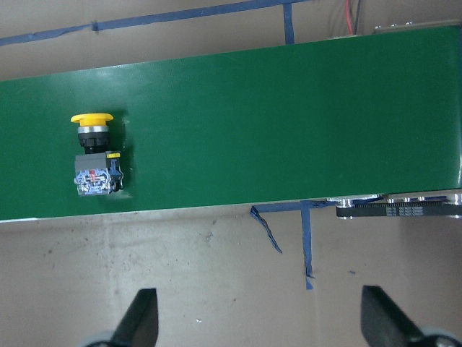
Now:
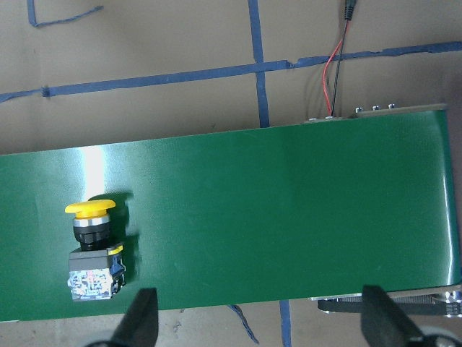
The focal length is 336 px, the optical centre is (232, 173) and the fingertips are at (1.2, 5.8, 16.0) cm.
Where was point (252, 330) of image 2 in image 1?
[276, 240]
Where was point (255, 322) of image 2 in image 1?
[280, 235]
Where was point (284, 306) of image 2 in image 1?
[306, 220]
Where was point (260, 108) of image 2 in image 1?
[287, 37]
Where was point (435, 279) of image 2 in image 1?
[445, 182]
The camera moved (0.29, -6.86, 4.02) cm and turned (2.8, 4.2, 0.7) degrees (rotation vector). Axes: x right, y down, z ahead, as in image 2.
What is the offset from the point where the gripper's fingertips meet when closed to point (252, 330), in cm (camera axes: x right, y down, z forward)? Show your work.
In image 1: (276, 240)
Lens distortion: small
Without the rotation = (276, 240) rotated by (-2.8, -4.2, -0.7) degrees = (252, 256)
Parallax in y = 256 - 330 = -74 px
Pixels from centre = 256 - 173 = 83 px
Depth = (focal length · move down - pixels from centre · move ahead) / parallax = (336 · (-6.86) - 83 · 4.02) / (-74) = (-2304.96 - 333.66) / (-74) = -2638.62 / (-74) = 35.7 cm
Right of the camera = (x - centre x) · depth / focal length = (252 - 232) · 35.7 / 336 = 2.1 cm
Down from the camera = (y - centre y) · depth / focal length = (330 - 173) · 35.7 / 336 = 16.7 cm
From the fingertips = (right, down, depth) - fingertips = (2.1, 16.7, 35.7) - (1.2, 5.8, 16.0) = (0.9, 10.9, 19.7) cm
Between the fingers? no
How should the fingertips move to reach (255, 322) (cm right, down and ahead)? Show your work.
In image 1: (280, 235)
Lens distortion: small
Without the rotation = (280, 235) rotated by (-2.8, -4.2, -0.7) degrees = (256, 251)
Parallax in y = 251 - 322 = -71 px
Pixels from centre = 251 - 173 = 78 px
Depth = (focal length · move down - pixels from centre · move ahead) / parallax = (336 · (-6.86) - 78 · 4.02) / (-71) = (-2304.96 - 313.56) / (-71) = -2618.52 / (-71) = 36.9 cm
Right of the camera = (x - centre x) · depth / focal length = (255 - 232) · 36.9 / 336 = 2.5 cm
Down from the camera = (y - centre y) · depth / focal length = (322 - 173) · 36.9 / 336 = 16.4 cm
From the fingertips = (right, down, depth) - fingertips = (2.5, 16.4, 36.9) - (1.2, 5.8, 16.0) = (1.3, 10.6, 20.9) cm
Between the fingers? no
